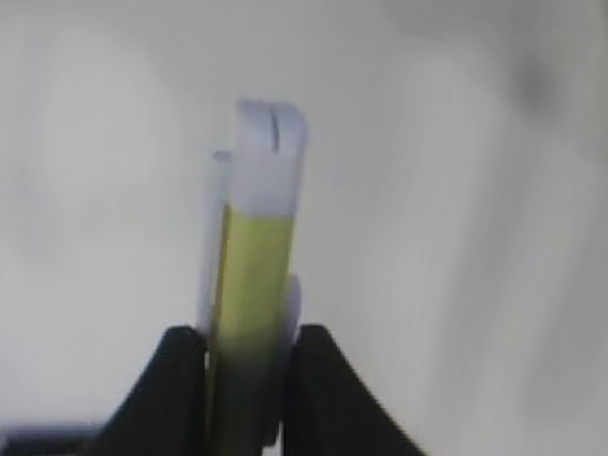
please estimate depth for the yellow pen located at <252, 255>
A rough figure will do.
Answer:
103 mm.
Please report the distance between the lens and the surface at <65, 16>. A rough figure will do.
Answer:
245 mm.
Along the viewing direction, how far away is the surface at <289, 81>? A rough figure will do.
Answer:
242 mm.
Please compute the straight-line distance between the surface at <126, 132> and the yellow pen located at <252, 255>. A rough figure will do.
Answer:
158 mm.
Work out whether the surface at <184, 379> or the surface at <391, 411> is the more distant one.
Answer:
The surface at <391, 411>.
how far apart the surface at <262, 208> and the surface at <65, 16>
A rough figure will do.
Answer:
174 mm.
